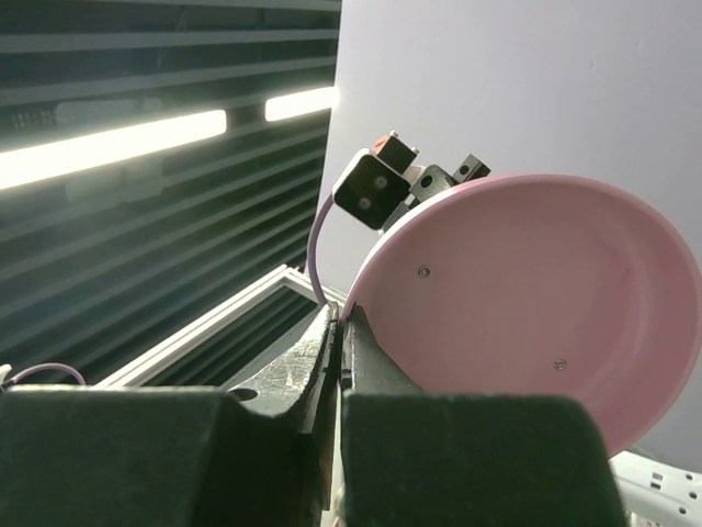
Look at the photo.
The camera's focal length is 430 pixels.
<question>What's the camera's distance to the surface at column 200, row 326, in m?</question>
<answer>0.648 m</answer>
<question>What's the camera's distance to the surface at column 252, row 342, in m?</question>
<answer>3.535 m</answer>
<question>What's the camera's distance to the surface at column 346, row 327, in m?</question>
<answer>0.122 m</answer>
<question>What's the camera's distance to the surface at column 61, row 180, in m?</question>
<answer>1.817 m</answer>
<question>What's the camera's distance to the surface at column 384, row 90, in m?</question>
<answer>0.727 m</answer>
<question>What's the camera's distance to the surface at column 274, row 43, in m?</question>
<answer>2.318 m</answer>
